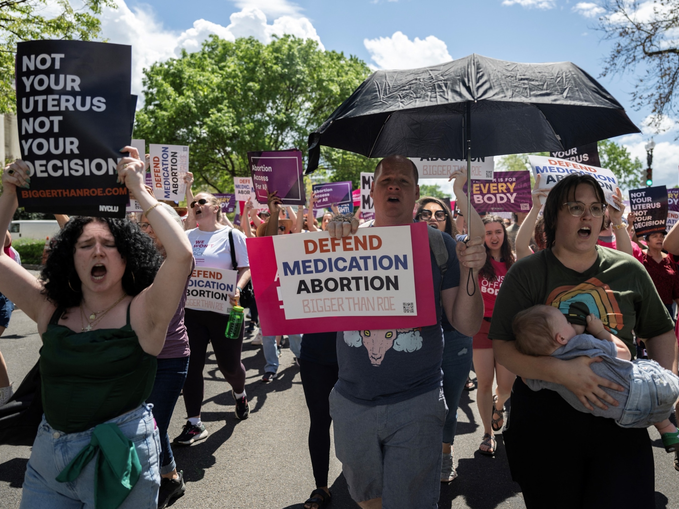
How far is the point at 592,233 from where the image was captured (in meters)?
2.66

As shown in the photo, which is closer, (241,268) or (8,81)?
(241,268)

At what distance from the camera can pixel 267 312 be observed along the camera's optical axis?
305cm

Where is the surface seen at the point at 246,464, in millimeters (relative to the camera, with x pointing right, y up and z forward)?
(-791, -1791, 4702)

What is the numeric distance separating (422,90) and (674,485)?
3.74 metres

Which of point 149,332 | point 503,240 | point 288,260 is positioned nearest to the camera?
point 149,332

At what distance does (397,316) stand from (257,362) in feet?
19.7

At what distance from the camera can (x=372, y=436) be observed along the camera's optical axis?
2698 mm

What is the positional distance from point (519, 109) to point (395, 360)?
195 centimetres

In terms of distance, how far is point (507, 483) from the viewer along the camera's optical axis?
14.1ft

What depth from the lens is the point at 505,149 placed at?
12.2 ft

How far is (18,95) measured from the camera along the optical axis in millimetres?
2665

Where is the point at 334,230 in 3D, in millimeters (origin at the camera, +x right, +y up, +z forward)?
(-27, 125, 2883)

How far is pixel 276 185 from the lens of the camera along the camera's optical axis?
5960mm

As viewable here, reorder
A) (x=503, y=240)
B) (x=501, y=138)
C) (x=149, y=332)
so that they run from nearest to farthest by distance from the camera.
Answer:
(x=149, y=332)
(x=501, y=138)
(x=503, y=240)

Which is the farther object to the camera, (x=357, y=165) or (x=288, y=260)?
(x=357, y=165)

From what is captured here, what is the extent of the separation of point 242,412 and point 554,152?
4007 millimetres

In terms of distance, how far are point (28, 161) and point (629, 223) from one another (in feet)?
31.1

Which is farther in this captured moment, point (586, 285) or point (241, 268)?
point (241, 268)

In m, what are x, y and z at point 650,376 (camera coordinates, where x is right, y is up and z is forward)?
(1.34, -0.52, 2.39)

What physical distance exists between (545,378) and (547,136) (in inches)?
71.2

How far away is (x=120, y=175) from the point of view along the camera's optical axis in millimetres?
2526

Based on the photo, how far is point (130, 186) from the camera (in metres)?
2.51
